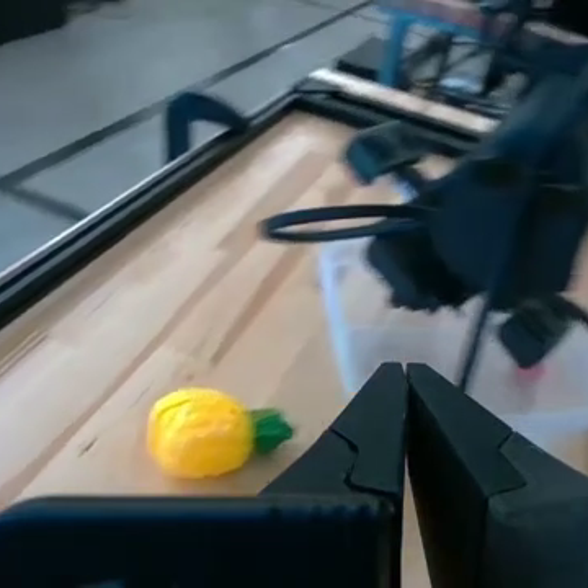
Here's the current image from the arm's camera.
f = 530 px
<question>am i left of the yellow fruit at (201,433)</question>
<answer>no</answer>
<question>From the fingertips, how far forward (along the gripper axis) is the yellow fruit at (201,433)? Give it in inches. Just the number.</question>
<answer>5.5</answer>
